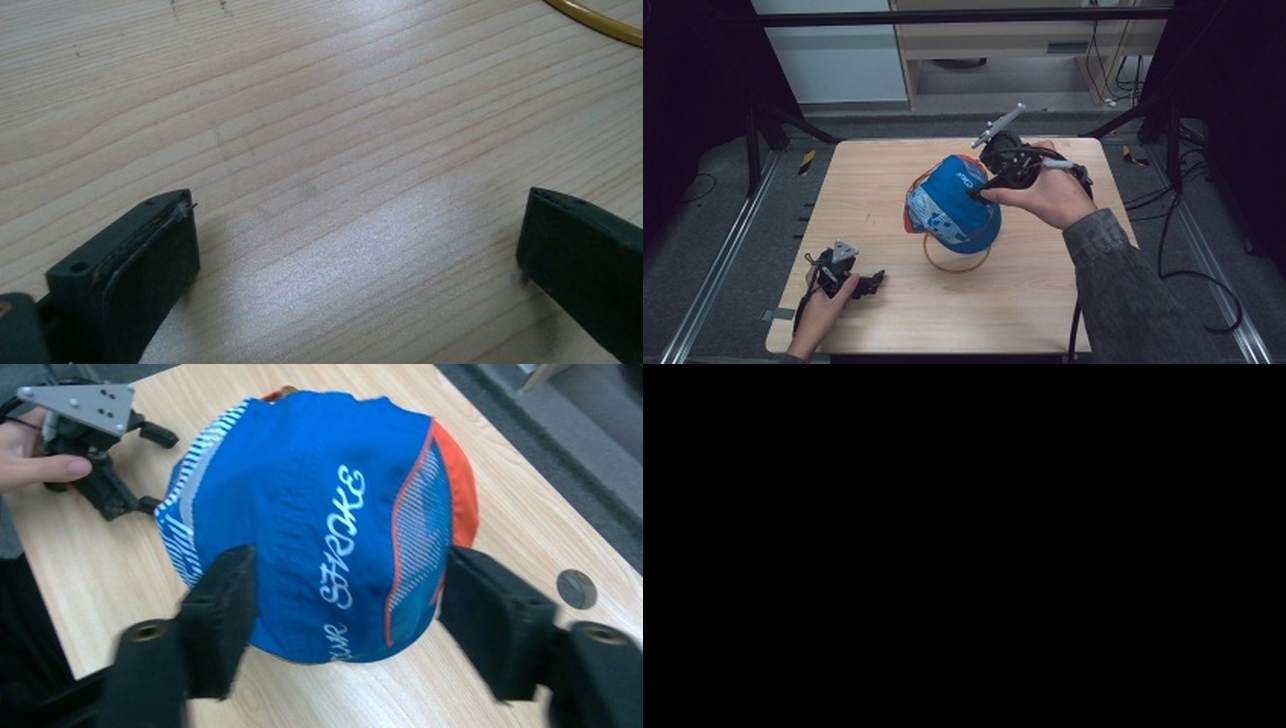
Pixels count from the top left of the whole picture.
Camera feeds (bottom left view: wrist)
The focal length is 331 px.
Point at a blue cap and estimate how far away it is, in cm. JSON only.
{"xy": [319, 516], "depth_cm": 12.9}
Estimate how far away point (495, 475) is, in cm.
44.4
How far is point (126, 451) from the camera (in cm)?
41.4
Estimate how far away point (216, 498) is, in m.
0.14
